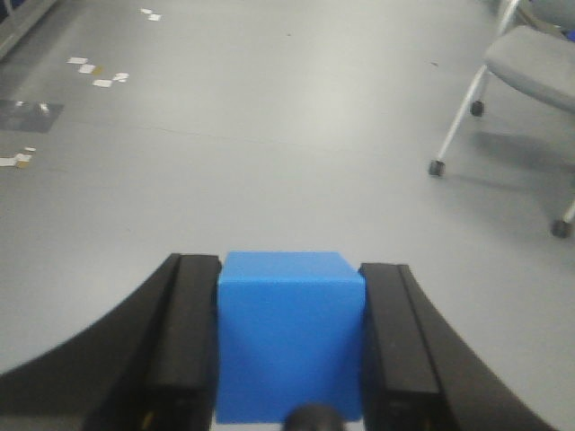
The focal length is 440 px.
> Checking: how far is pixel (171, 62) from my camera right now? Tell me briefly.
I'd estimate 6.7 ft.
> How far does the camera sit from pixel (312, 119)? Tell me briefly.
That's 5.9 ft.
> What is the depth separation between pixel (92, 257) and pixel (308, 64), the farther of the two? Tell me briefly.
Something like 2.9 ft.
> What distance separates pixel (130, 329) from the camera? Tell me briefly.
I'd say 0.3 ft.
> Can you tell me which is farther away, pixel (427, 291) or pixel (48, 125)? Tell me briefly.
Pixel (48, 125) is further.
